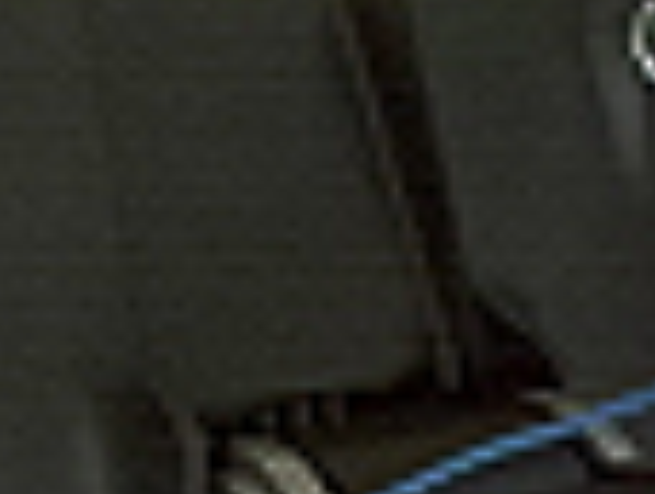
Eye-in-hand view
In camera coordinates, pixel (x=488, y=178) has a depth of 23.3 in.
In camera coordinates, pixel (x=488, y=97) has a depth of 23.8 in.
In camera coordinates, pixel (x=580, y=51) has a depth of 25.6 in.
